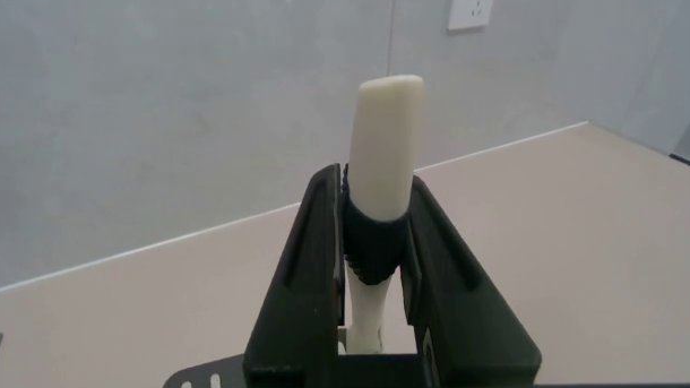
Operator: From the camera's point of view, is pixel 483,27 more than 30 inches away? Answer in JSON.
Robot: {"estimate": false}
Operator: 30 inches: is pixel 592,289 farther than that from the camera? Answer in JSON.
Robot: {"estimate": false}
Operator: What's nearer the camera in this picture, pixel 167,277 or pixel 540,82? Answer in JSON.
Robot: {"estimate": "pixel 167,277"}
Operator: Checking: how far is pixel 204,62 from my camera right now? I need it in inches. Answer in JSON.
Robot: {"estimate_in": 17.5}
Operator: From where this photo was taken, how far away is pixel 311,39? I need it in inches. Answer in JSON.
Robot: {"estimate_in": 19.3}
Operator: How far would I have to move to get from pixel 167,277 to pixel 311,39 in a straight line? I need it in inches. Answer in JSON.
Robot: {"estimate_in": 14.6}
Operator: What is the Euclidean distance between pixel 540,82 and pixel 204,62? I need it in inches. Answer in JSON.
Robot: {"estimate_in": 25.6}
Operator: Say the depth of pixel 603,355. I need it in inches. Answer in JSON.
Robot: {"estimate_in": 16.3}
